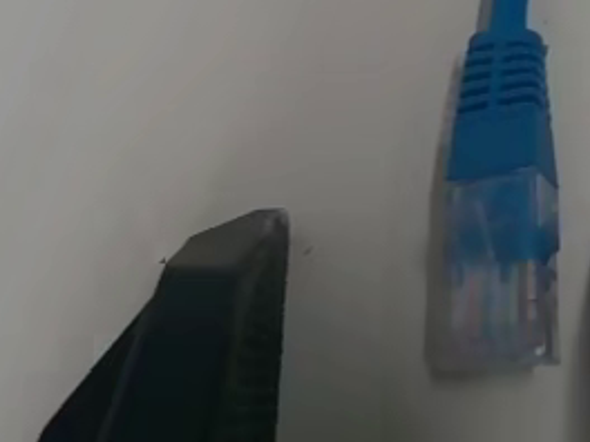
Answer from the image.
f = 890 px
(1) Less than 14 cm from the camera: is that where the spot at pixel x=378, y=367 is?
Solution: yes
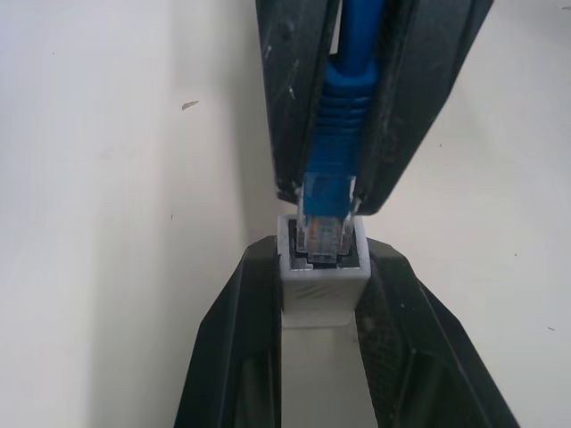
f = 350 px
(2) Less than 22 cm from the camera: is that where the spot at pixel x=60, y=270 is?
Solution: yes
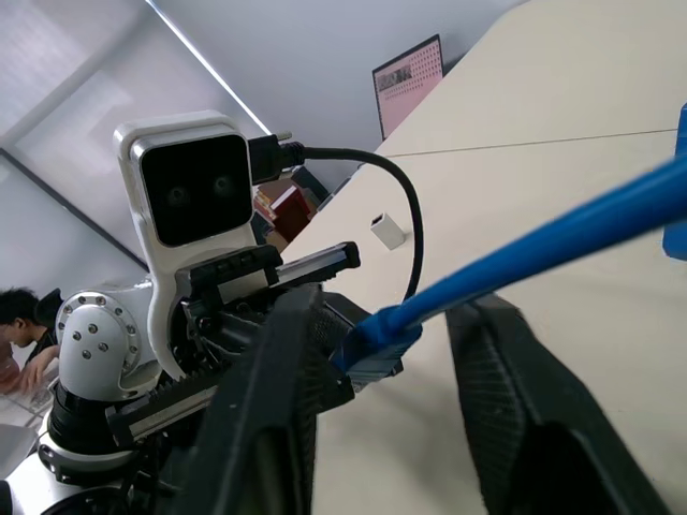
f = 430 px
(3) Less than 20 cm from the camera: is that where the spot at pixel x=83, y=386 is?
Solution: no
